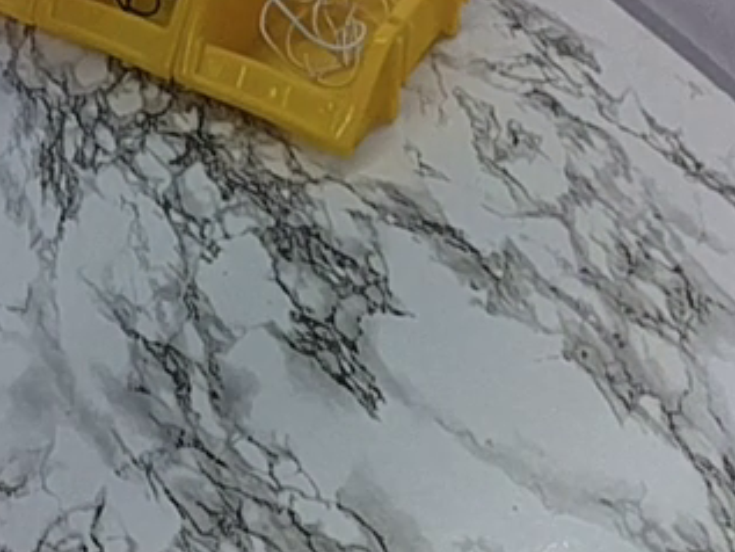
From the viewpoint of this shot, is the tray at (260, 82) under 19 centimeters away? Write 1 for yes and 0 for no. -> 0
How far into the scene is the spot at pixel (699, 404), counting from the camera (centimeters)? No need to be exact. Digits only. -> 38
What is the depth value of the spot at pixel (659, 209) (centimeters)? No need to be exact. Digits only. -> 44
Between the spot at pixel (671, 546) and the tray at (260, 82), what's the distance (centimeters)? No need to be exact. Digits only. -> 32
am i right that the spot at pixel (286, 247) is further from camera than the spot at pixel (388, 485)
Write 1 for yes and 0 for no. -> 1
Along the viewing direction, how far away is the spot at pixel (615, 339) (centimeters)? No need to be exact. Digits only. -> 40
